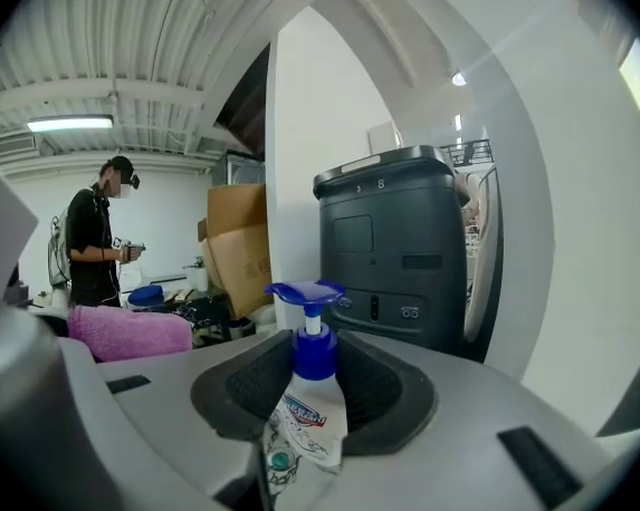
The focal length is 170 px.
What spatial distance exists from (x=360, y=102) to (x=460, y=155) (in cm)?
450.6

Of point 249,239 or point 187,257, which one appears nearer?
point 249,239

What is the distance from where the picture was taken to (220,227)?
2.456 feet

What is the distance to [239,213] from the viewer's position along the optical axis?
790mm

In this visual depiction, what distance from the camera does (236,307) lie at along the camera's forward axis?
819 mm

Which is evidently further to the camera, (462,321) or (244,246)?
(244,246)

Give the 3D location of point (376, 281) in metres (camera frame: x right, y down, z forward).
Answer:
(0.187, 0.087, 0.538)

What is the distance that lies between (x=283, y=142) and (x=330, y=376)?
0.935 meters

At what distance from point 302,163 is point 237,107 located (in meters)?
1.659

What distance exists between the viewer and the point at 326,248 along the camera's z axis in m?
0.669

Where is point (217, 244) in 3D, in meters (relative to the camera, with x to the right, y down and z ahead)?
(-0.518, -0.050, 0.768)

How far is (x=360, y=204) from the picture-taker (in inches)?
21.55

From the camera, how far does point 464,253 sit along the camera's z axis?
0.438m

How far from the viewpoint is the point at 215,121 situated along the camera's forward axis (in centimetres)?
150.3

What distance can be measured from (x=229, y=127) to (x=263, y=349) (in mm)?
2682

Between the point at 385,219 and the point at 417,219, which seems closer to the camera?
the point at 417,219

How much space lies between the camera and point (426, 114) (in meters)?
3.562
